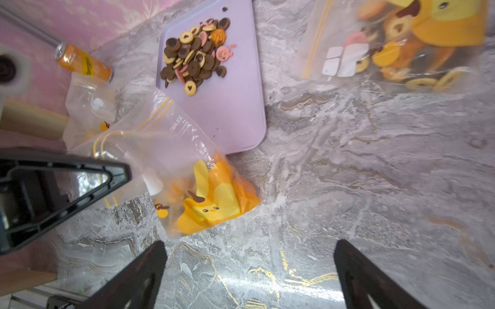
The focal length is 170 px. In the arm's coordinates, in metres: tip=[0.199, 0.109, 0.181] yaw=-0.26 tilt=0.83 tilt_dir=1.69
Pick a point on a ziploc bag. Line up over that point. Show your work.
Ziploc bag: pixel (200, 193)
Where the gripper would land: (294, 224)
Offset right in the image ≈ -0.094 m
Offset up in the image ≈ 0.036 m
Image right, in the arm's axes = (cos(yaw), sin(yaw)) = (cos(-0.26), sin(-0.26)) = (0.966, -0.257)
Image up, in the arm's axes = (-sin(yaw), cos(yaw)) = (0.257, 0.966)
Move = offset right × image right + offset up × image up = -0.094 × (0.966, -0.257) + 0.036 × (0.257, 0.966) = (-0.082, 0.059) m
Target = tip + move = (0.199, 0.109) + (-0.082, 0.059) = (0.117, 0.168) m
Distance to move = √((-0.082)² + 0.059²) = 0.101 m
Lined up before moving (within 0.02 m)? 0.101 ≥ 0.02, so no
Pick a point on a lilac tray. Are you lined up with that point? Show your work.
Lilac tray: pixel (225, 106)
Where the gripper would land: (294, 224)
Offset right in the image ≈ -0.117 m
Offset up in the image ≈ 0.201 m
Image right, in the arm's axes = (cos(yaw), sin(yaw)) = (cos(-0.26), sin(-0.26)) = (0.966, -0.257)
Image up, in the arm's axes = (-sin(yaw), cos(yaw)) = (0.257, 0.966)
Move = offset right × image right + offset up × image up = -0.117 × (0.966, -0.257) + 0.201 × (0.257, 0.966) = (-0.061, 0.224) m
Target = tip + move = (0.199, 0.109) + (-0.061, 0.224) = (0.138, 0.333) m
Distance to move = √((-0.061)² + 0.224²) = 0.232 m
Lined up (within 0.02 m)? 0.232 ≥ 0.02, so no
